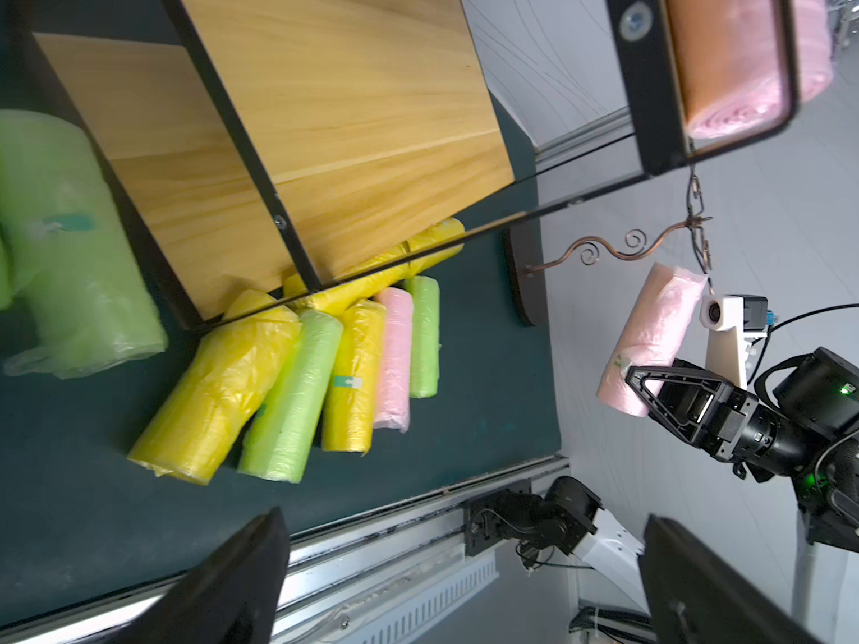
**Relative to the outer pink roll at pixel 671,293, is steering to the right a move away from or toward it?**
Toward

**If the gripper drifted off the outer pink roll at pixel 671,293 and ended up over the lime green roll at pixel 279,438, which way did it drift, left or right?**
Left

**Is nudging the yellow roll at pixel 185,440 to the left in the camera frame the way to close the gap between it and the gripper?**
No

